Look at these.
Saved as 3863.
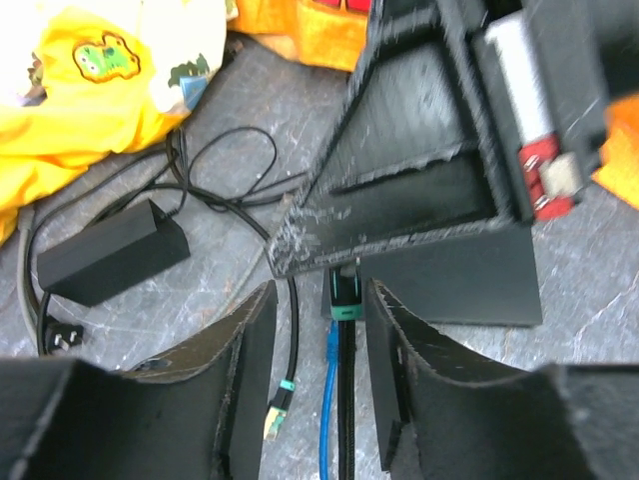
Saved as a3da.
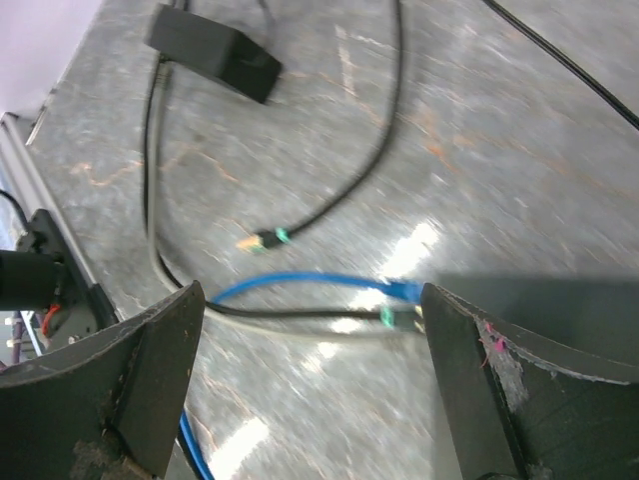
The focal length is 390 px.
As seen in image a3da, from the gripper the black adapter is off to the left.
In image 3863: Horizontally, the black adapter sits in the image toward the left.
